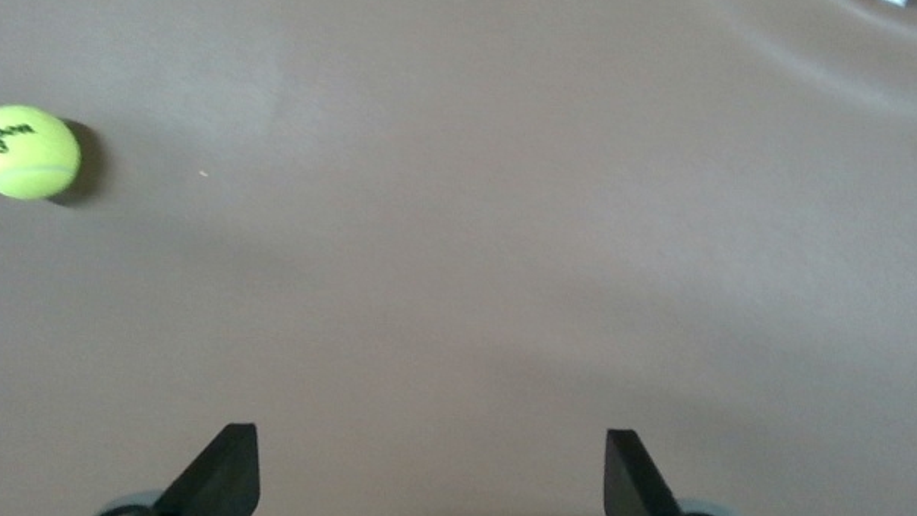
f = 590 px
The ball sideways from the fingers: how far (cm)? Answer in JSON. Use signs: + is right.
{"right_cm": -30.4}
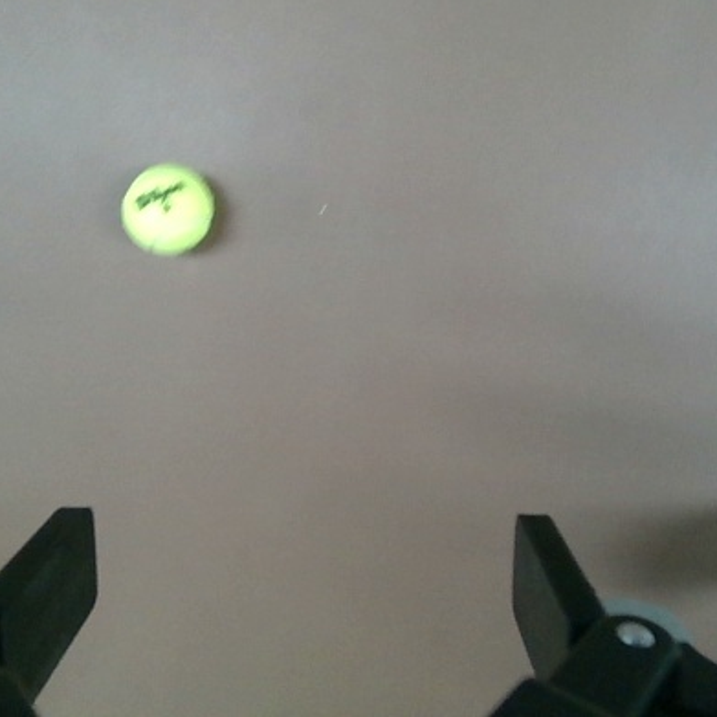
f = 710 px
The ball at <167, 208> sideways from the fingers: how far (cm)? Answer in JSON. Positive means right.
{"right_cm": -12.9}
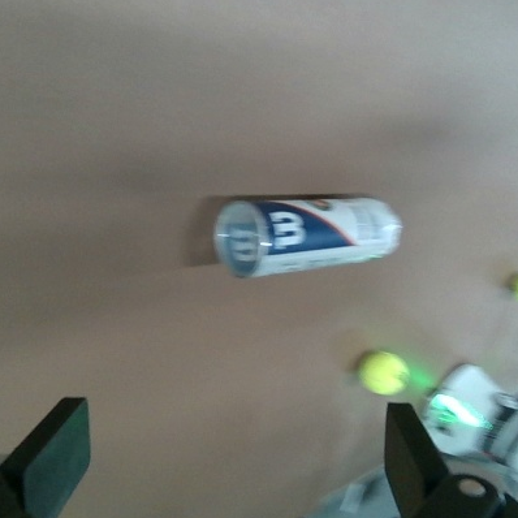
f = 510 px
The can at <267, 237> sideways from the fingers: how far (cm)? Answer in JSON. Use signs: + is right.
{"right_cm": 0.8}
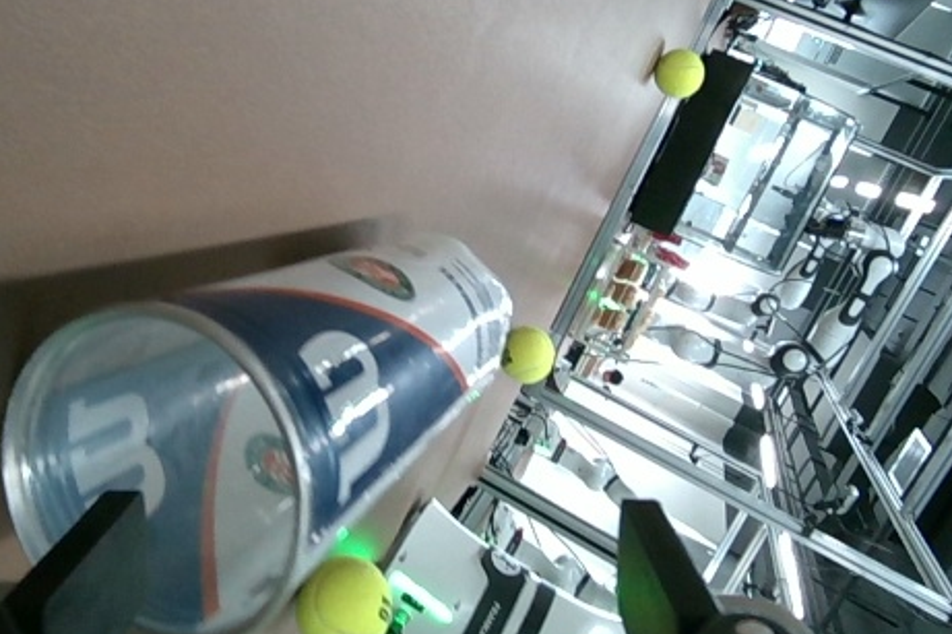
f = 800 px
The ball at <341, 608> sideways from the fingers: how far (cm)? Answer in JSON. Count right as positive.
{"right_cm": -5.3}
